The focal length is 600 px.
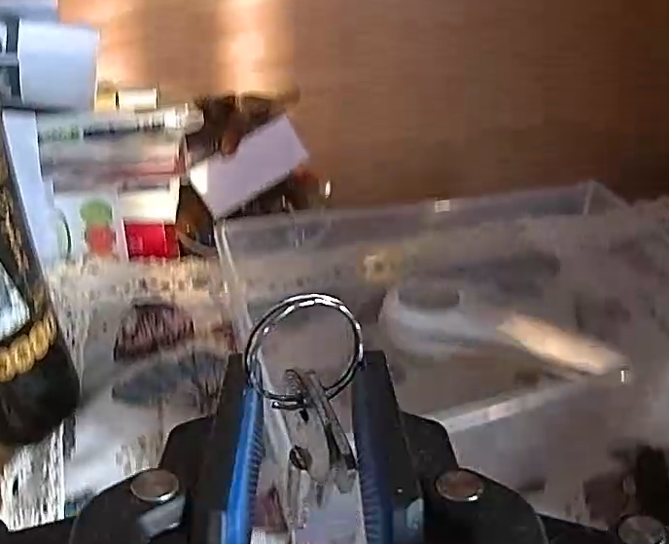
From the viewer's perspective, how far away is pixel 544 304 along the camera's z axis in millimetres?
384

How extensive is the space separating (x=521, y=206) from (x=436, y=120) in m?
0.127

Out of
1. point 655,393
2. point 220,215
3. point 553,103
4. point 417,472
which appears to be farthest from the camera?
point 553,103

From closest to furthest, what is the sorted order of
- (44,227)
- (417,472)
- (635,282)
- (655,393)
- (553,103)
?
(417,472) → (44,227) → (655,393) → (635,282) → (553,103)

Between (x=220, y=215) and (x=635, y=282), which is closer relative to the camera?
(x=220, y=215)

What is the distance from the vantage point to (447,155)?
479 millimetres

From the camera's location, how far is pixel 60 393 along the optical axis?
0.280 metres

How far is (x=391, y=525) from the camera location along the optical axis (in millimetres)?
74

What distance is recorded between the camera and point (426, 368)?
1.084 ft

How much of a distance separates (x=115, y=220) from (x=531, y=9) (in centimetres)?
35.3

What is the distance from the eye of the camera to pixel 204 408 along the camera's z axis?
0.293 m

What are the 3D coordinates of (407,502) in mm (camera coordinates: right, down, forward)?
(10, 31, 76)

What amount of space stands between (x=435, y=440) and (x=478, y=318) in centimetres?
23.2

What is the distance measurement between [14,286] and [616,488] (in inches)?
11.68

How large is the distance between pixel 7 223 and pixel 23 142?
47 millimetres

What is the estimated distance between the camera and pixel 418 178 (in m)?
0.482

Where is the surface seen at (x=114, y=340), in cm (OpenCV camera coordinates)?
(-12.5, 4.0, 32.5)

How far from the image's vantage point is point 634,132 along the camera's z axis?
0.522 metres

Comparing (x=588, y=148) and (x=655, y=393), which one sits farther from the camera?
(x=588, y=148)

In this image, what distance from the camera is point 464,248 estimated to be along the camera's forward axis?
1.384 feet

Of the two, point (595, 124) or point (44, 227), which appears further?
point (595, 124)

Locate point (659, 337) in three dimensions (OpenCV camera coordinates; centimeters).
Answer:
(21.5, 4.7, 35.3)

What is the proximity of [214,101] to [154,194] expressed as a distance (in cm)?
10.0
